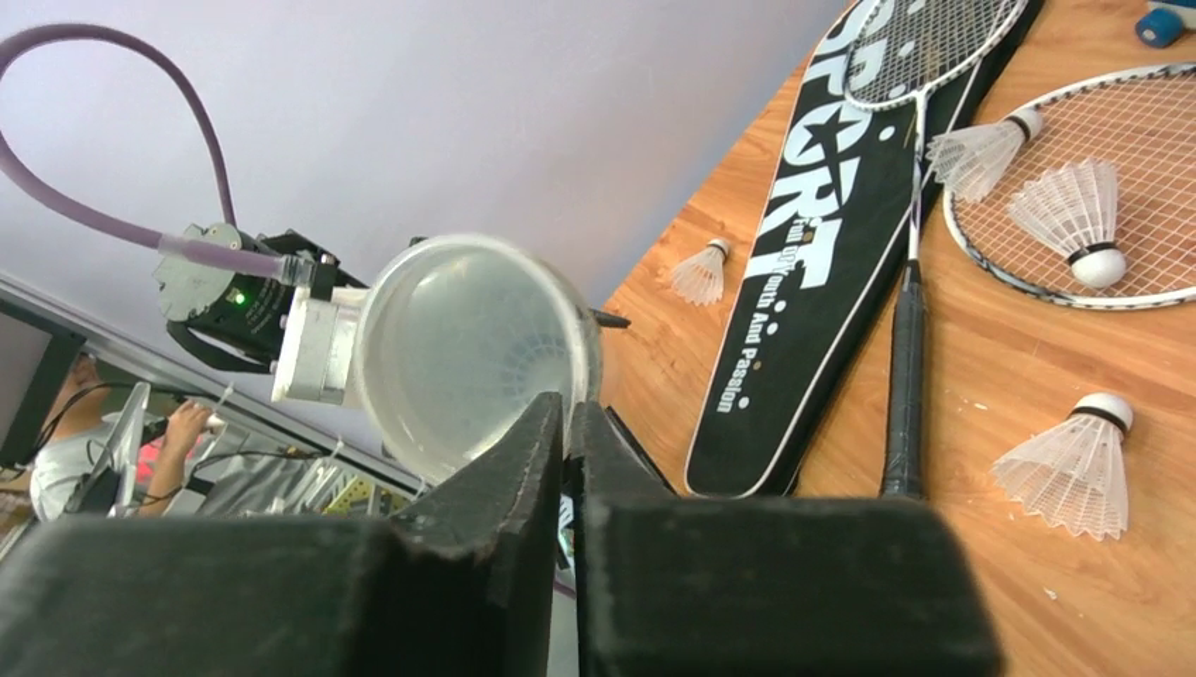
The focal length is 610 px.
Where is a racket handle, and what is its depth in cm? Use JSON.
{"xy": [903, 444], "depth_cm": 41.6}
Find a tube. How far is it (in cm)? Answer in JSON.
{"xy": [255, 264], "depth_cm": 27.3}
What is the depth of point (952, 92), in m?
0.567
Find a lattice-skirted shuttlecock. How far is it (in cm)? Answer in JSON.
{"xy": [700, 271], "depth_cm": 69.5}
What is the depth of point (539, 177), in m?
0.807
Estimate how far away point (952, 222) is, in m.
0.503
